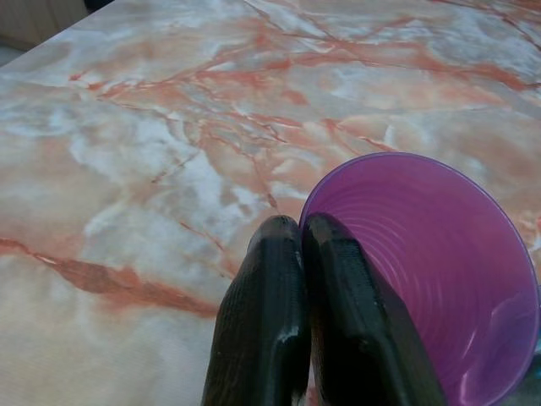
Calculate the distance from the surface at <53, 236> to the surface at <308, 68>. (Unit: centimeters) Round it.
Roughly 28cm
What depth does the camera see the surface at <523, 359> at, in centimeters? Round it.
Roughly 9cm
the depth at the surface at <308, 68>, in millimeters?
Roughly 358mm
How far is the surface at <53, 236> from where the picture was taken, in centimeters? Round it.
Roughly 20cm
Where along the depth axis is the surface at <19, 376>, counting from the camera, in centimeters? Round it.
Roughly 15cm
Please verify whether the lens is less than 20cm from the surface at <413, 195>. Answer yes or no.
Yes
